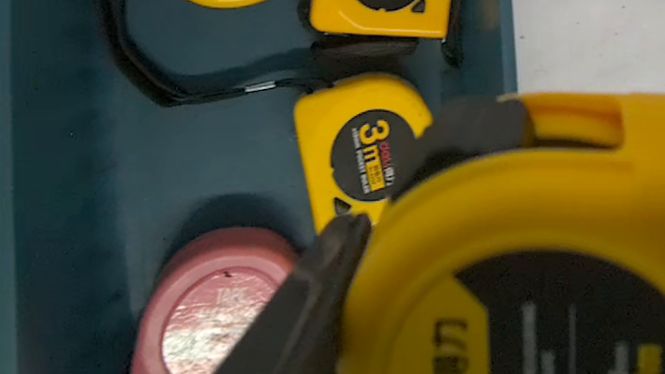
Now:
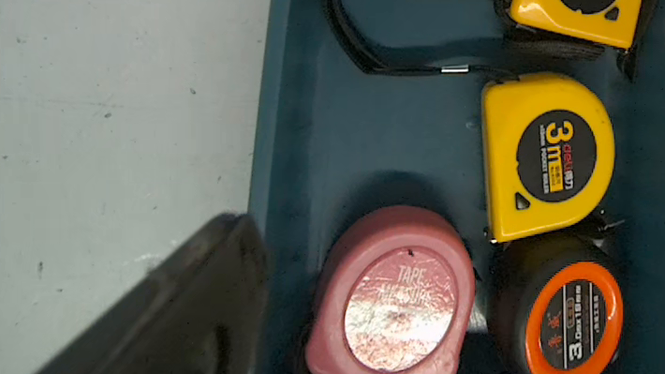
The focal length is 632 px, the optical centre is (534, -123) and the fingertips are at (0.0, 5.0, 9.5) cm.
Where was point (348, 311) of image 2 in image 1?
[165, 342]
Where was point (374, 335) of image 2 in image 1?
[198, 359]
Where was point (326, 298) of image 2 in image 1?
[141, 333]
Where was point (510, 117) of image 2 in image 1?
[321, 126]
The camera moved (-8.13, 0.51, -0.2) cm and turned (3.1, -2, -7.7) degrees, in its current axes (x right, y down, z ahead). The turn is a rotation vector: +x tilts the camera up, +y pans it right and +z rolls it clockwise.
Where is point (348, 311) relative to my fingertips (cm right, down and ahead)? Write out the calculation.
Same point in image 1: (165, 342)
Lens distortion: small
Corrected for the turn = (165, 342) rotated by (-3.1, 2, 7.7) degrees = (118, 332)
Shift in x = 118 − 348 = -230 px
Pixels from centre = 118 − 534 = -416 px
Depth = (focal length × move right − pixels from centre × move ahead) / shift = (632 × (-8.13) − (-416) × (-0.2)) / (-230) = (-5138.16 − 83.2) / (-230) = -5221.36 / (-230) = 22.7 cm
Right of the camera ≈ -6.7 cm
Down from the camera ≈ 14.6 cm
From the fingertips = (right, down, depth) − fingertips = (-6.7, 14.6, 22.7) − (0.0, 5.0, 9.5) = (-6.7, 9.6, 13.2) cm
If I closed now, would that point be between the fingertips? no
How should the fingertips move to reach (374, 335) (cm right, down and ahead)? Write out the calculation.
Same point in image 1: (198, 359)
Lens distortion: small
Corrected for the turn = (198, 359) rotated by (-3.1, 2, 7.7) degrees = (148, 355)
Shift in x = 148 − 374 = -226 px
Pixels from centre = 148 − 534 = -386 px
Depth = (focal length × move right − pixels from centre × move ahead) / shift = (632 × (-8.13) − (-386) × (-0.2)) / (-226) = (-5138.16 − 77.2) / (-226) = -5215.36 / (-226) = 23.1 cm
Right of the camera ≈ -5.9 cm
Down from the camera ≈ 15.7 cm
From the fingertips = (right, down, depth) − fingertips = (-5.9, 15.7, 23.1) − (0.0, 5.0, 9.5) = (-5.9, 10.7, 13.6) cm
If I closed now, would that point be between the fingertips? no
